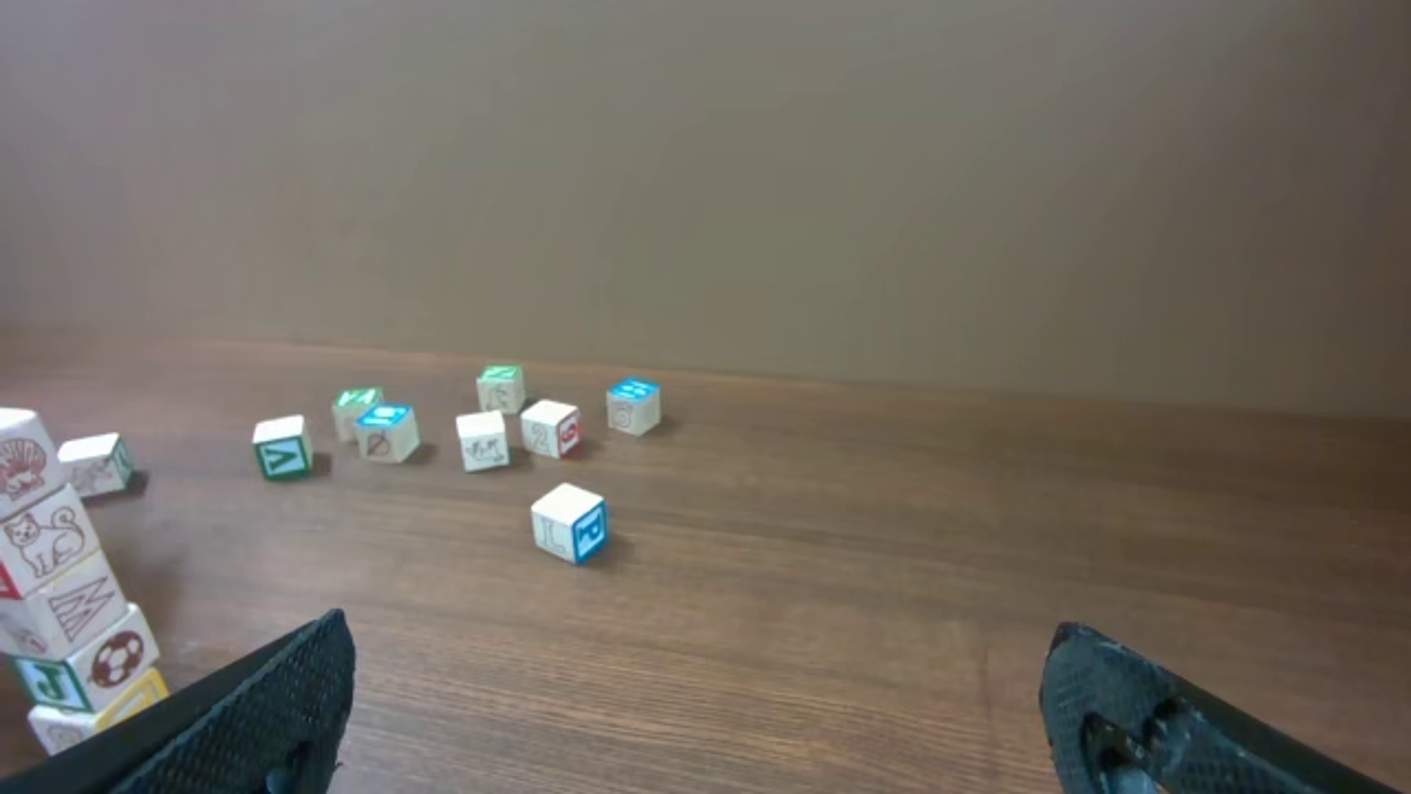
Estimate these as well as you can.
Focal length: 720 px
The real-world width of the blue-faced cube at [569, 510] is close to 4.1 cm.
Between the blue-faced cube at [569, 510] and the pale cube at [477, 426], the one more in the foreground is the blue-faced cube.
